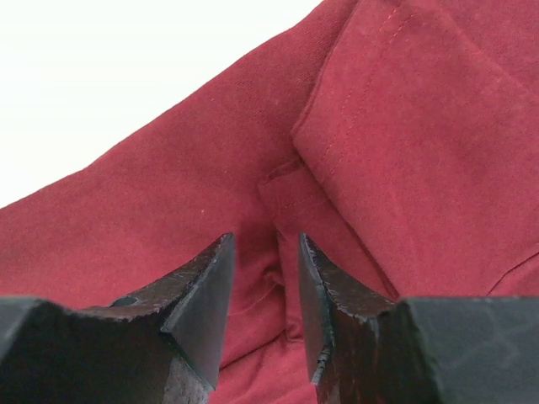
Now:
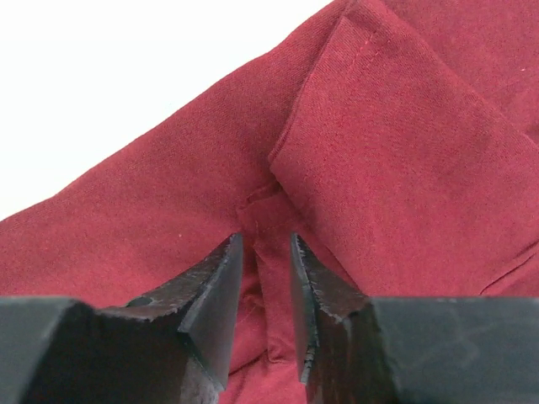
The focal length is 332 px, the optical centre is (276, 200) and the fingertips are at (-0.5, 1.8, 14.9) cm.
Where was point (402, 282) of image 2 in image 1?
[423, 261]
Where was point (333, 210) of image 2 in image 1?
[355, 185]
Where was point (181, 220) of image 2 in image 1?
[204, 196]
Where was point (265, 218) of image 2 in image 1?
[286, 194]
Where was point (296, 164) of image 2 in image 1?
[318, 137]
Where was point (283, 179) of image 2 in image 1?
[305, 153]
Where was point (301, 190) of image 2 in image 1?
[324, 163]
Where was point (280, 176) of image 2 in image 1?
[303, 150]
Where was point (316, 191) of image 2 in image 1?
[338, 165]
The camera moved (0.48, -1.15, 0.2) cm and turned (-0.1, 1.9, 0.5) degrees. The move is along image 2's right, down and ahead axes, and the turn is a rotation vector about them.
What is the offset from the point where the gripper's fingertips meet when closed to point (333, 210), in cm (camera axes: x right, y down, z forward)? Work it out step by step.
In image 1: (355, 185)
Lens distortion: small
Corrected for the turn = (355, 185) rotated by (0.1, -1.9, -0.5) degrees = (343, 184)
Disparity in y = 184 - 210 = -26 px
Pixels from centre = 184 - 200 = -16 px
Depth = (focal length * move down - pixels from centre * move ahead) / disparity = (332 * (-1.15) - (-16) * 0.2) / (-26) = (-381.8 - (-3.2)) / (-26) = -378.6 / (-26) = 14.6 cm
Right of the camera = (x - centre x) * depth / focal length = (333 - 276) * 14.6 / 332 = 2.5 cm
Down from the camera = (y - centre y) * depth / focal length = (210 - 200) * 14.6 / 332 = 0.4 cm
Offset = (right, down, depth) - fingertips = (2.5, 0.4, 14.6) - (-0.5, 1.8, 14.9) = (3.0, -1.4, -0.3) cm
Is that point where the fingertips would close? maybe
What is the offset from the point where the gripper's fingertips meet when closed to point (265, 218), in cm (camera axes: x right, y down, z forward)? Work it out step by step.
In image 1: (286, 194)
Lens distortion: small
Corrected for the turn = (286, 194) rotated by (0.1, -1.9, -0.5) degrees = (275, 193)
Disparity in y = 193 - 218 = -25 px
Pixels from centre = 193 - 200 = -7 px
Depth = (focal length * move down - pixels from centre * move ahead) / disparity = (332 * (-1.15) - (-7) * 0.2) / (-25) = (-381.8 - (-1.4)) / (-25) = -380.4 / (-25) = 15.2 cm
Right of the camera = (x - centre x) * depth / focal length = (265 - 276) * 15.2 / 332 = -0.5 cm
Down from the camera = (y - centre y) * depth / focal length = (218 - 200) * 15.2 / 332 = 0.8 cm
Offset = (right, down, depth) - fingertips = (-0.5, 0.8, 15.2) - (-0.5, 1.8, 14.9) = (0.0, -1.0, 0.3) cm
Is that point where the fingertips would close? maybe
